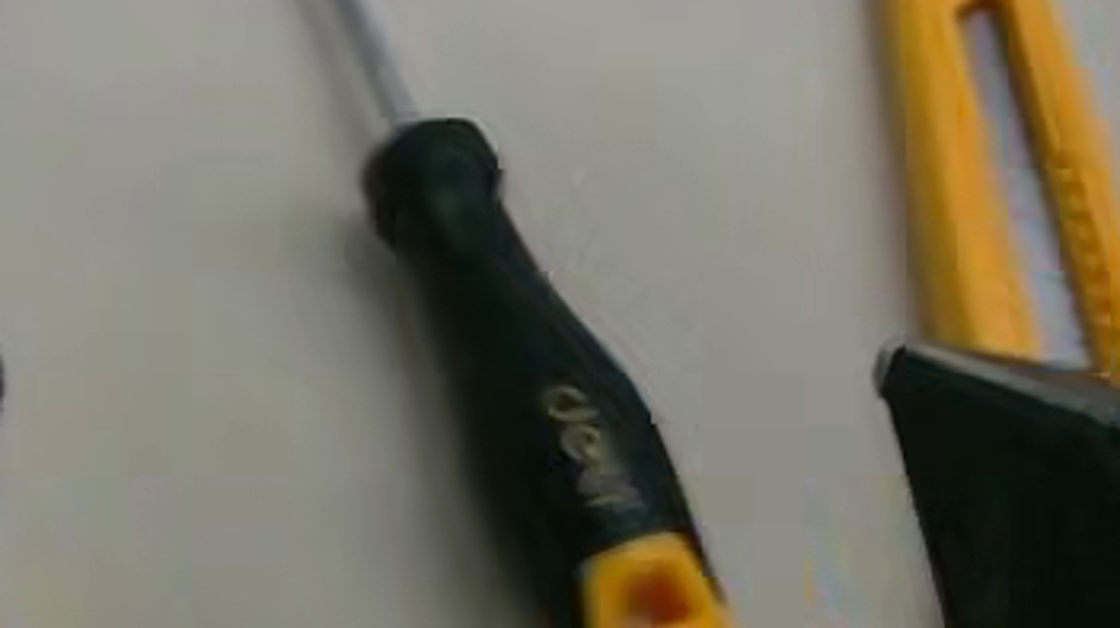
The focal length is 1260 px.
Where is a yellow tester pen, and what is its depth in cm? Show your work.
Position in the image: (1022, 218)
Opposite edges: (914, 197), (1106, 139)
Apparent size = sqrt((1106 - 914)^2 + (197 - 139)^2) = 201 px
Physical size ≈ 3.4 cm
Depth = focal length * physical size / apparent size = 1260 * 3.4 / 201 = 21.3 cm
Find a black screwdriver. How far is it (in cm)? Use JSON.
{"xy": [598, 533], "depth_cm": 16.8}
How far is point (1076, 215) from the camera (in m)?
0.20
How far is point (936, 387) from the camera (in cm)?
9.3
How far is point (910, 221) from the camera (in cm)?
20.8
